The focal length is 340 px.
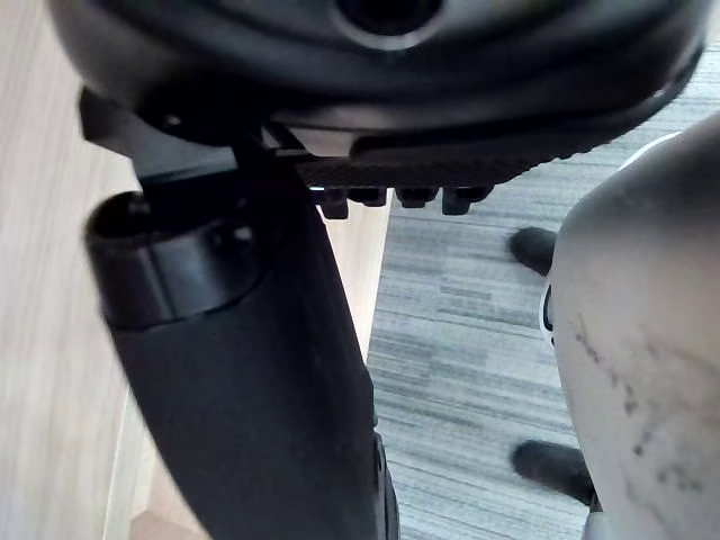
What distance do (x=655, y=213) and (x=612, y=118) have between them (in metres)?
0.06

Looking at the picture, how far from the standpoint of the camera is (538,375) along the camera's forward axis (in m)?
0.58

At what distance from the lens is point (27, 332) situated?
0.19m

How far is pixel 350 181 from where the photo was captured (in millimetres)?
85

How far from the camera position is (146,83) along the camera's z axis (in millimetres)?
42

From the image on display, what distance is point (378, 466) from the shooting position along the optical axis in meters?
0.08

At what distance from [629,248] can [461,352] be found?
1.809 feet

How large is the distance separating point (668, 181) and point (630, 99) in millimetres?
64

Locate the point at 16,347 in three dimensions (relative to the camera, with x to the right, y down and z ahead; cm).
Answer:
(-19.9, 4.1, 19.3)

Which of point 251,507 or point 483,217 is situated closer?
point 251,507

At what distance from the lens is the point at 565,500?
0.54 m

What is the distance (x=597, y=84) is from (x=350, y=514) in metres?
0.09

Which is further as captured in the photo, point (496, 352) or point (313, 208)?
point (496, 352)

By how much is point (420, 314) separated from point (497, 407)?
208mm

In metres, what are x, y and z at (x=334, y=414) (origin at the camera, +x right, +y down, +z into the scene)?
(-0.005, 0.025, 0.061)

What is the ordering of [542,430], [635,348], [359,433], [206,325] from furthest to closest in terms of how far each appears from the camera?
[542,430]
[635,348]
[359,433]
[206,325]

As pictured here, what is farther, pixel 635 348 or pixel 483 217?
pixel 483 217

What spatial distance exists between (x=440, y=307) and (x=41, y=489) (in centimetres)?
56.4

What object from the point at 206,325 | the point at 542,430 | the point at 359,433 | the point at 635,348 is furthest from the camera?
the point at 542,430

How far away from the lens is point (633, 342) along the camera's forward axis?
0.314 feet

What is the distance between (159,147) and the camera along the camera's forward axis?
1.87 inches

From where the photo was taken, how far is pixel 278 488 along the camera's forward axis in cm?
6.0

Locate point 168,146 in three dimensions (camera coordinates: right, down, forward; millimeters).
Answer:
(-27, -18, 48)
